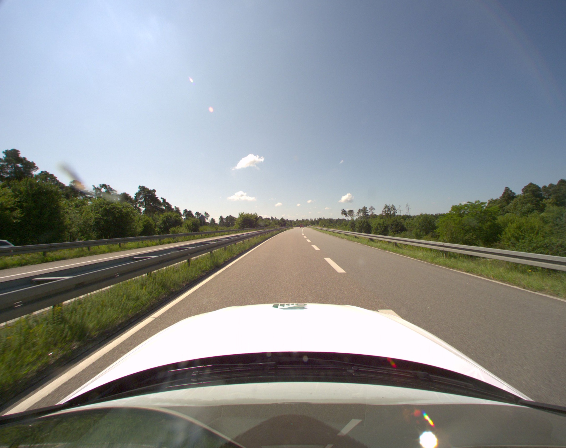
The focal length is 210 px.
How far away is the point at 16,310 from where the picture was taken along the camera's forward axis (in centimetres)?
230

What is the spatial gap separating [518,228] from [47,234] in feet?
197

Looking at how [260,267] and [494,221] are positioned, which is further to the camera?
[494,221]

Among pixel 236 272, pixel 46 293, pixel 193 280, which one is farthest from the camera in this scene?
pixel 236 272

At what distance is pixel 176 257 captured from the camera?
5.69 metres

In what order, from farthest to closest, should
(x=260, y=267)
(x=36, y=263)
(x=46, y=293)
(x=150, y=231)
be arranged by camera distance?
(x=150, y=231) > (x=36, y=263) > (x=260, y=267) > (x=46, y=293)

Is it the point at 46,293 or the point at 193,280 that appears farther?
the point at 193,280

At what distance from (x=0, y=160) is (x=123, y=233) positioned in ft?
97.0

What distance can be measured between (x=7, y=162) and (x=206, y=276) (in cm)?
6131

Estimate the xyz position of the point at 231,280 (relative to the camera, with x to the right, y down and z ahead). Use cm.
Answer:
(-154, 156, 586)

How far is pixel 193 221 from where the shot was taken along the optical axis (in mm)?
76909

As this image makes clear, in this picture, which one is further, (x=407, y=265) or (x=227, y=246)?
(x=227, y=246)

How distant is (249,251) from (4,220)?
25.7 meters

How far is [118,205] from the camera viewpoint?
3582cm

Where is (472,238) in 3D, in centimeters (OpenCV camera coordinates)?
(3347, 273, 3812)

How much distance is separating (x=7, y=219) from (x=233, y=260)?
86.6 feet

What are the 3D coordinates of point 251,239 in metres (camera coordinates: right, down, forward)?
(-2.87, 1.36, 17.23)

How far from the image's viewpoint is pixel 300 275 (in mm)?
6388

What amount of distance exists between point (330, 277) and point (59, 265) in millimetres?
10280

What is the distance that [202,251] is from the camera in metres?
7.32

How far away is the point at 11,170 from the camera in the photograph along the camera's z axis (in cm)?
4211

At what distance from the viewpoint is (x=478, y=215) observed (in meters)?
41.3

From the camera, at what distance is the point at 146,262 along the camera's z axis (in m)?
4.39
